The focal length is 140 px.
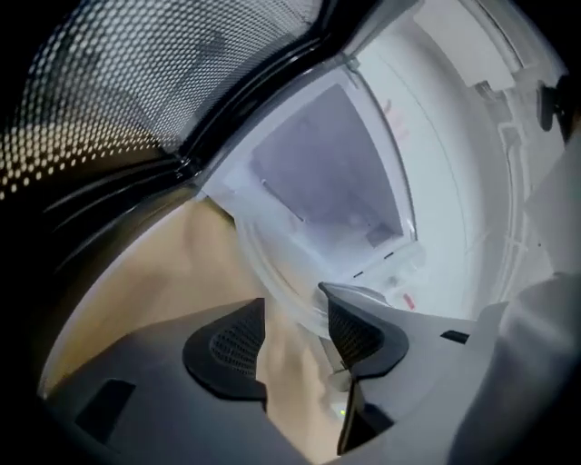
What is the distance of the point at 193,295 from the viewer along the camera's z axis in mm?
114

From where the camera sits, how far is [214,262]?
0.466ft

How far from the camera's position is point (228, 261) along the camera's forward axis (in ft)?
0.523

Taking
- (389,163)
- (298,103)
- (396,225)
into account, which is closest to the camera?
(298,103)

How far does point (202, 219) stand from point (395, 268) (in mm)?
375

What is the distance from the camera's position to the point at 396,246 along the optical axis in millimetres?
254

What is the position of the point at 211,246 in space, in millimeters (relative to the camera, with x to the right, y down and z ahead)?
(-99, 19, 148)

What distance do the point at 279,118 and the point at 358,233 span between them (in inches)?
11.65

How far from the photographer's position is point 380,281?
27.5 cm

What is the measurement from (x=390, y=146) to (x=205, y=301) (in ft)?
0.933

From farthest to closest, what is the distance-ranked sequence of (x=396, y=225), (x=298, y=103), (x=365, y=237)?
(x=365, y=237) → (x=396, y=225) → (x=298, y=103)

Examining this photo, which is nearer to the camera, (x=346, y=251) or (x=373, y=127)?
(x=373, y=127)

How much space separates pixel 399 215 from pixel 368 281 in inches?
6.47

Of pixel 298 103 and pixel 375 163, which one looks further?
pixel 375 163

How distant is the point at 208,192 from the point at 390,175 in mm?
249

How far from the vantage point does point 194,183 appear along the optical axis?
0.114 meters

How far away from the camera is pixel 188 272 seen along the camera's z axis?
0.357 feet

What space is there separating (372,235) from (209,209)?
324mm

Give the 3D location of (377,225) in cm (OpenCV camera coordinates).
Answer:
(19.5, -1.2, 29.5)

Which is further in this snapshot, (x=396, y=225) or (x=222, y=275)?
(x=396, y=225)

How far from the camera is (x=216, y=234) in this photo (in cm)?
16.3

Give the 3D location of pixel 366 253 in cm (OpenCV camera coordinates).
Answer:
(15.8, 5.1, 28.0)

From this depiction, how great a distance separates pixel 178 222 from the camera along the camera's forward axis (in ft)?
0.398
